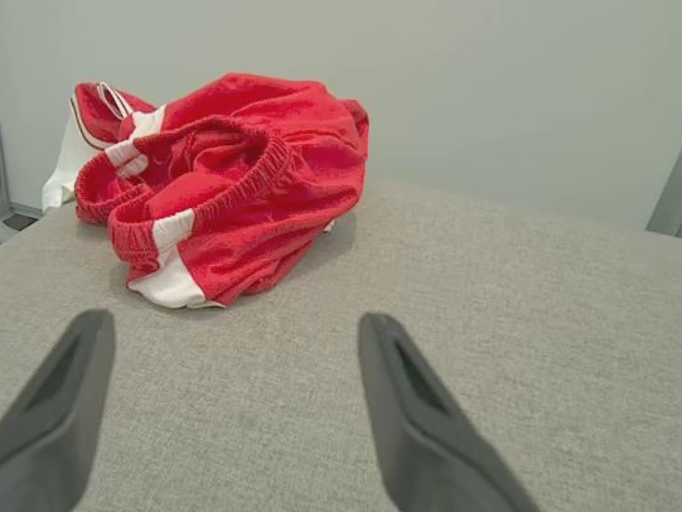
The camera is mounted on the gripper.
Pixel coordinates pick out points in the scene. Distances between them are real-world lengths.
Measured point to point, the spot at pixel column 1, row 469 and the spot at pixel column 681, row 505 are 10.7 inches apart.
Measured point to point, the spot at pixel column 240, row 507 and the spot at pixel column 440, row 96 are 26.2 inches apart.
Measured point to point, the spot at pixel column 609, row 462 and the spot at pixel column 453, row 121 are 23.5 inches apart.
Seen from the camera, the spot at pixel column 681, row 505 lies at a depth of 10.3 inches.
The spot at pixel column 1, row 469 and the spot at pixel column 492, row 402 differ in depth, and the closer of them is the spot at pixel column 1, row 469.
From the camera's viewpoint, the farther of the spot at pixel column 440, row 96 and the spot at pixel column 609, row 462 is the spot at pixel column 440, row 96.
